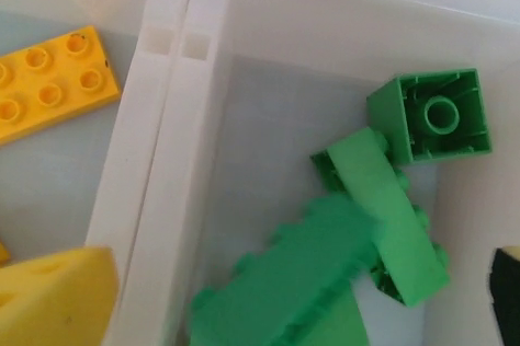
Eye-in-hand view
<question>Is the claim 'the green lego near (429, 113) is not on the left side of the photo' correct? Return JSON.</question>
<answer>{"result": "yes"}</answer>
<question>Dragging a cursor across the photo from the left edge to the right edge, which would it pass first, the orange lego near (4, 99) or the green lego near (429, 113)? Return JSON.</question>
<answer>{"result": "the orange lego"}</answer>
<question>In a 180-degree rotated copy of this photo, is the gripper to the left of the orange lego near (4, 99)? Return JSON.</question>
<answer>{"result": "yes"}</answer>
